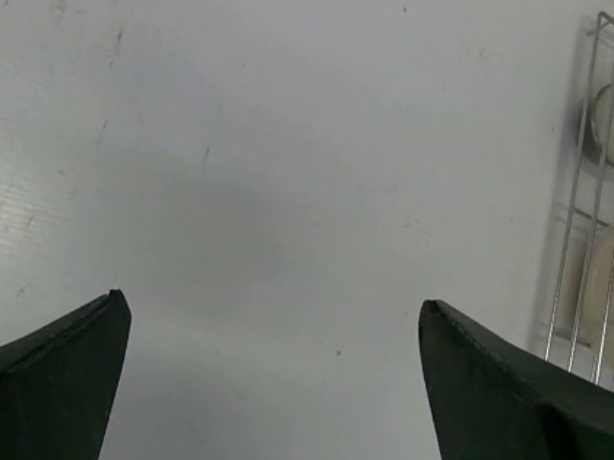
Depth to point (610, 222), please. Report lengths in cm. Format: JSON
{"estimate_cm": 54.1}
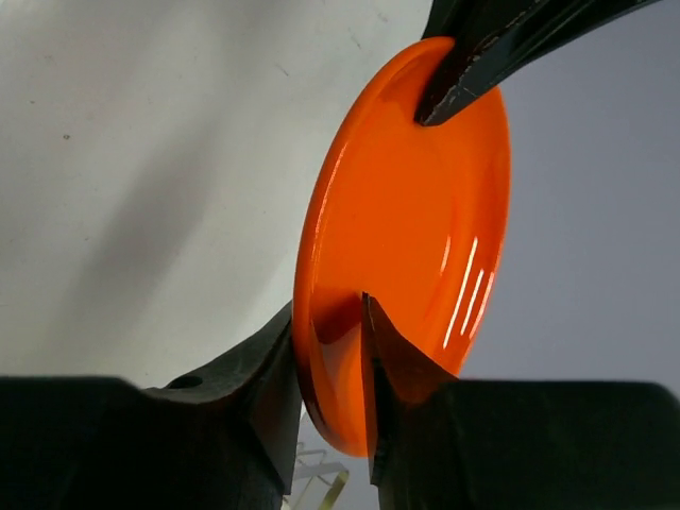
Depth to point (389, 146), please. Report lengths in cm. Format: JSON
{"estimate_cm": 14.6}
